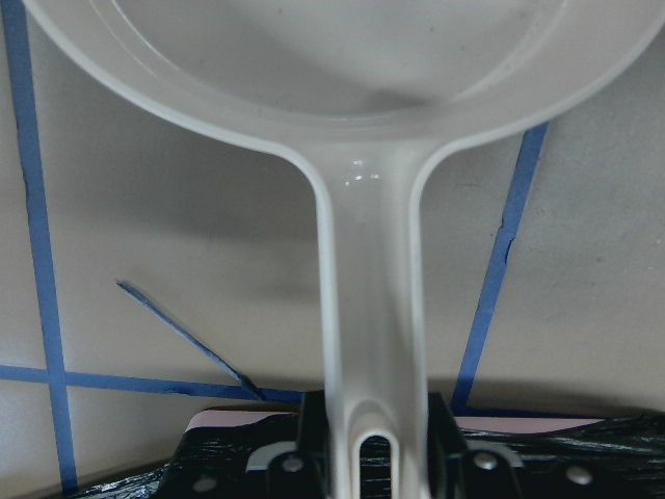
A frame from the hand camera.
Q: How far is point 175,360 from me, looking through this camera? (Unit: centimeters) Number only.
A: 27.2
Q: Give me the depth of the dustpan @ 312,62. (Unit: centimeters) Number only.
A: 19.3
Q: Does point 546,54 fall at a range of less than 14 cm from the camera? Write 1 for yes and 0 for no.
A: 0
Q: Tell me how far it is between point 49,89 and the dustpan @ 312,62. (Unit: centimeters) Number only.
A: 12.2
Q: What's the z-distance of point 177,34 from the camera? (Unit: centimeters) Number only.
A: 18.6
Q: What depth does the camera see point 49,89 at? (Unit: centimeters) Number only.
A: 21.6
